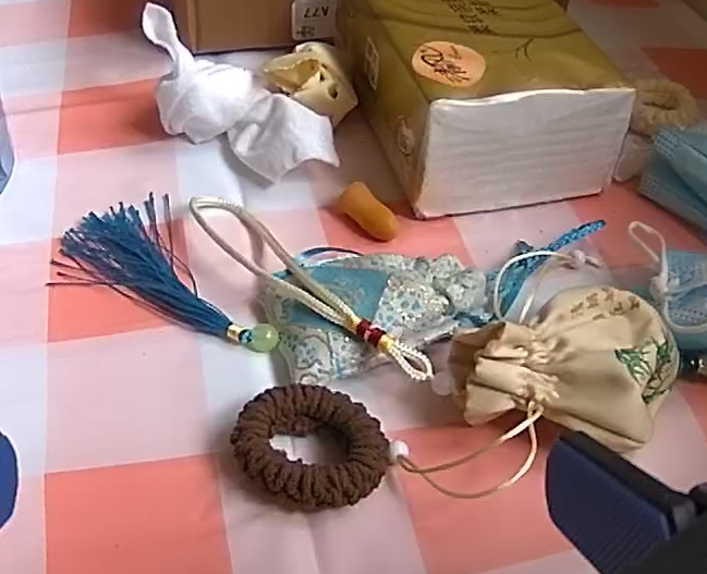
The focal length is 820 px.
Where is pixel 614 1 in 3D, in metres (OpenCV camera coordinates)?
(0.181, -0.191, 0.508)

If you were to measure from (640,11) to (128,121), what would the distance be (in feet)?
1.127

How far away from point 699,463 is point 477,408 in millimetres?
86

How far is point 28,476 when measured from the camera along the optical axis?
24.2cm

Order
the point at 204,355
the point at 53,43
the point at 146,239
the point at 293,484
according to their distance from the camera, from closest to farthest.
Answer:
1. the point at 293,484
2. the point at 204,355
3. the point at 146,239
4. the point at 53,43

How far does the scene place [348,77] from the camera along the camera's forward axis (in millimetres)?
366

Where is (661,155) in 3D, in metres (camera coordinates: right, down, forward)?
(0.143, -0.059, 0.354)

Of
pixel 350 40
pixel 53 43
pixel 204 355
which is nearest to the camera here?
pixel 204 355

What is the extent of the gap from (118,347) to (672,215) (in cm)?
25.0

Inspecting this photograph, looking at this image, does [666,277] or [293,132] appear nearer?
[666,277]

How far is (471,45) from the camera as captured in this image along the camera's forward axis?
1.064 ft

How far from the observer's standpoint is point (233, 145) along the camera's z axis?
35.2cm

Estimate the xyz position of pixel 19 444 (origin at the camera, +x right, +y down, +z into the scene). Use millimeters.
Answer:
(-110, 54, 250)

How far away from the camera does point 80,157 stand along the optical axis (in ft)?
1.167

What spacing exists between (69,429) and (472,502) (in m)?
0.133

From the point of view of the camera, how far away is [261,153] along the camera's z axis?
1.117ft

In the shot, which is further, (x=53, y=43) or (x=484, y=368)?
(x=53, y=43)

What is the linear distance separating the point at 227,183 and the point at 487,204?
0.112 m

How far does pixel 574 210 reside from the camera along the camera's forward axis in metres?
0.352

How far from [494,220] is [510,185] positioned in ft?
0.055

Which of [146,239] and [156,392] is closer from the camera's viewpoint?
[156,392]

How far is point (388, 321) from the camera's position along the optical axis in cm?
27.4

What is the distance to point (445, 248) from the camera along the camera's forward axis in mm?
329
